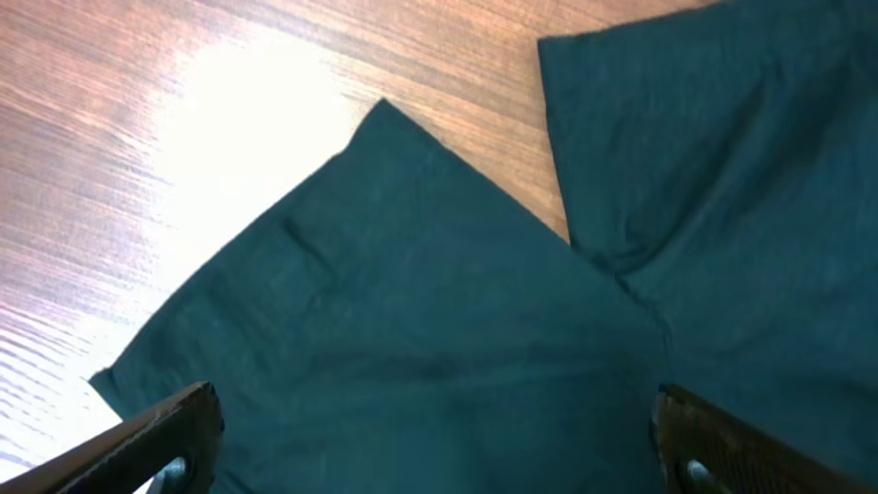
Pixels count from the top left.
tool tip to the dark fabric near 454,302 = 20.7 cm
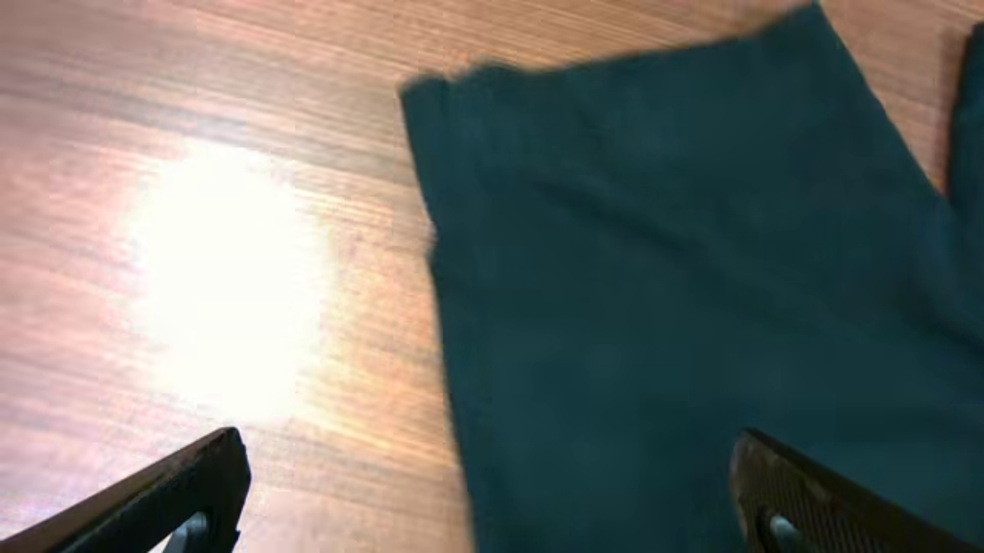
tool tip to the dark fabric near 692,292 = 21.0 cm
